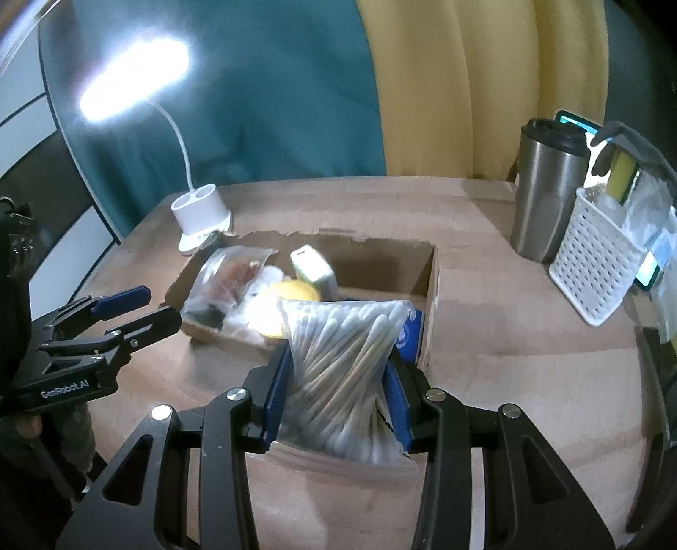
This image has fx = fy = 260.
Please tell me whether the point at (485, 144) or the point at (199, 279) is farther from the camera.
Answer: The point at (485, 144)
Tell me which of the point at (144, 144) and the point at (542, 370) sits nearer to the lens.
Answer: The point at (542, 370)
Is the point at (374, 353) nearer the camera than the point at (188, 336) is?
Answer: Yes
Please determine how far apart the point at (144, 144) and the point at (542, 370) are. No need to be exact.
Answer: 86 centimeters
What's the distance to the point at (219, 80) from the camera position? No need to be exact.
Answer: 34 centimeters
What distance is there between the point at (374, 353) and the point at (485, 144)? No need to be exact.
Answer: 44 centimeters
